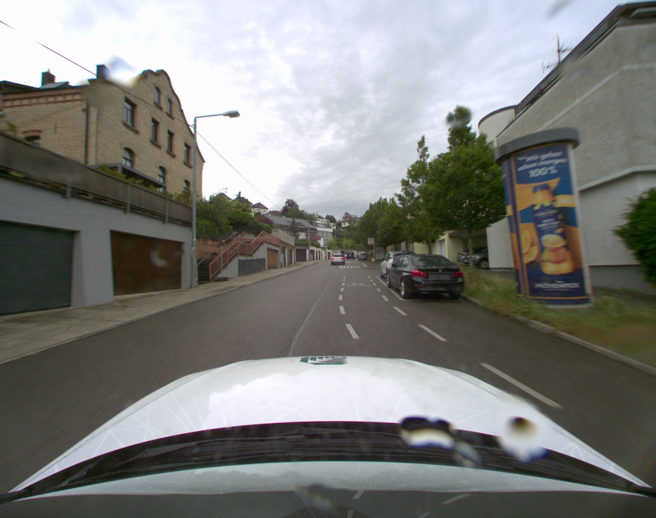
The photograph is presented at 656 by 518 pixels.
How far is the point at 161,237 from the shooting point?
11991 millimetres

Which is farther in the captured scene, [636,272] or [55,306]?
[636,272]

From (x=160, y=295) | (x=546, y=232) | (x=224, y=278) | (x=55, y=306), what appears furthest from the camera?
(x=224, y=278)

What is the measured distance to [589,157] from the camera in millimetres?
9400

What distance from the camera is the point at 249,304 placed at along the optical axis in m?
8.57

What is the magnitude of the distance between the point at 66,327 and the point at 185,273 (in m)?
7.74

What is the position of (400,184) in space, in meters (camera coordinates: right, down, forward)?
(4.47, -4.59, 17.53)

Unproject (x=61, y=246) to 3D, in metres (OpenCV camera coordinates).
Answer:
(-7.75, -0.37, 8.00)

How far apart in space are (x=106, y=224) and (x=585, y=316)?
13043mm

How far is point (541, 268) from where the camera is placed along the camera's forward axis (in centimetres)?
648

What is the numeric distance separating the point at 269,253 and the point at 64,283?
2033cm

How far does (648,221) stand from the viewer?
767cm

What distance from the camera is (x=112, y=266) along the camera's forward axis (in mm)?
9493

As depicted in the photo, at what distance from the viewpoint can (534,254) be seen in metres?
6.54

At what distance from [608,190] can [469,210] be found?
153 inches

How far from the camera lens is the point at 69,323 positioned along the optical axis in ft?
21.1

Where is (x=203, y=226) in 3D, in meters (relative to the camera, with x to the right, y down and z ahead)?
(-9.29, -2.41, 20.70)

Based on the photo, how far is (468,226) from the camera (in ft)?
36.7

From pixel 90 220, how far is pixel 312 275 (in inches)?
504

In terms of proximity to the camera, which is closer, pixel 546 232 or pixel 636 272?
pixel 546 232

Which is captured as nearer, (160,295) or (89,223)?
(89,223)

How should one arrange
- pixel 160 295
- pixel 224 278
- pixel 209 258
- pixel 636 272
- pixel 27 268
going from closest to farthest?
pixel 27 268
pixel 636 272
pixel 160 295
pixel 224 278
pixel 209 258

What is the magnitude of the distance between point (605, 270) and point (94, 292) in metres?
16.2
